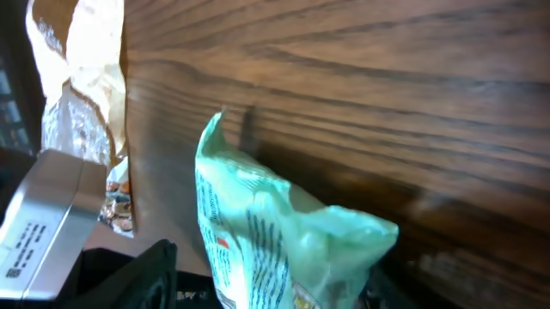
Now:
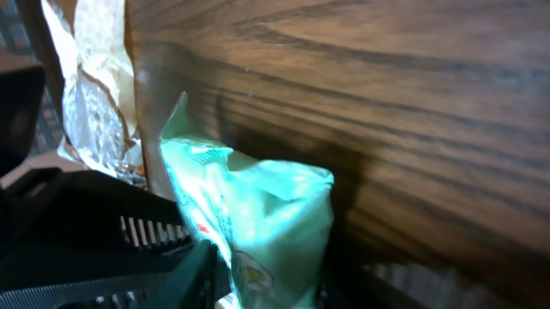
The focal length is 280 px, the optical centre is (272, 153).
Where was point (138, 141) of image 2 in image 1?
[125, 158]
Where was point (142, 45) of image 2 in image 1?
[139, 63]
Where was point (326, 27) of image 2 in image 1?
[334, 49]
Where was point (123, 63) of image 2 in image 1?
[115, 81]
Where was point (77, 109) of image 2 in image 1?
[58, 127]
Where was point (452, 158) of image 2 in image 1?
[442, 150]
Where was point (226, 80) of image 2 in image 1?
[233, 94]
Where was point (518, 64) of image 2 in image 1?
[487, 77]
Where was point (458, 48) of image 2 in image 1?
[443, 65]
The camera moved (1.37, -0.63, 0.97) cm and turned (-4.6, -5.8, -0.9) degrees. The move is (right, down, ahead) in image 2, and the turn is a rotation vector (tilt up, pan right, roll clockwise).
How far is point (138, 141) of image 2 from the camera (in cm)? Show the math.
Same point in image 1: (125, 158)
Lens distortion: small
With the camera's turn undone = (125, 158) rotated by (4.6, 5.8, 0.9) degrees = (159, 134)
Parallax in x = 159 - 138 = 21 px
Pixels from centre = 159 - 272 = -113 px
Depth = (focal length · move right - pixels from centre · move ahead) / parallax = (280 · 1.37 - (-113) · 0.97) / 21 = (383.6 - (-109.61)) / 21 = 493.21 / 21 = 23.5 cm
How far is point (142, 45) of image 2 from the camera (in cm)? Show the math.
Same point in image 1: (139, 63)
Lens distortion: small
With the camera's turn undone = (139, 63) rotated by (4.6, 5.8, 0.9) degrees = (171, 40)
Parallax in x = 171 - 142 = 29 px
Pixels from centre = 171 - 272 = -101 px
Depth = (focal length · move right - pixels from centre · move ahead) / parallax = (280 · 1.37 - (-101) · 0.97) / 29 = (383.6 - (-97.97)) / 29 = 481.57 / 29 = 16.6 cm
